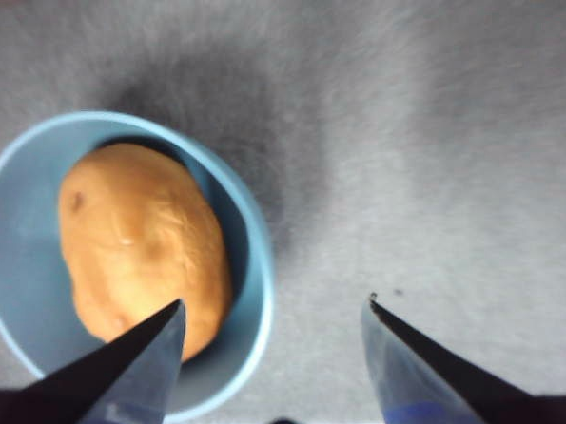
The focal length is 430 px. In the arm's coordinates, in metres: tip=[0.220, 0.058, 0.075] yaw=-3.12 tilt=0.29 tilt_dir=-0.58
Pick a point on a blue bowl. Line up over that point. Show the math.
Blue bowl: pixel (22, 273)
Going straight down, the gripper lands at: (315, 250)
Gap right in the image ≈ -0.118 m
Gap up in the image ≈ -0.006 m
Image right, in the arm's axes = (cos(yaw), sin(yaw)) = (cos(-3.12), sin(-3.12)) = (-1.000, -0.022)
Image up, in the arm's axes = (-sin(yaw), cos(yaw)) = (0.022, -1.000)
Move = gap right · image right + gap up · image up = -0.118 · (-1.000, -0.022) + (-0.006) · (0.022, -1.000) = (0.118, 0.009) m
New position = tip + move = (0.220, 0.058) + (0.118, 0.009) = (0.338, 0.067) m
Distance to move = √(0.118² + 0.009²) = 0.118 m
Already lined up (within 0.02 m)? 0.118 ≥ 0.02, so no
